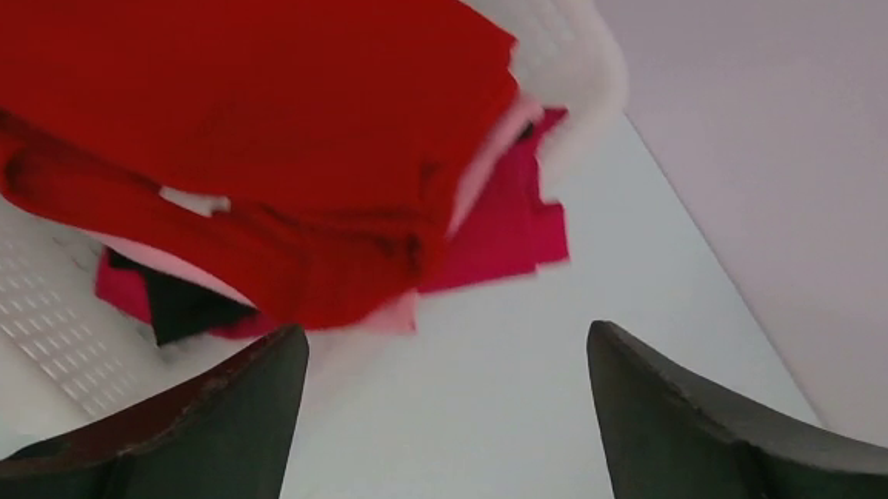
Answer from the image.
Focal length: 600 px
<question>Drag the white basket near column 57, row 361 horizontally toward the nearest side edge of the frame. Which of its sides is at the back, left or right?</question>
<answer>right</answer>
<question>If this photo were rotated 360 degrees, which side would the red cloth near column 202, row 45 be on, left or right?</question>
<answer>left</answer>
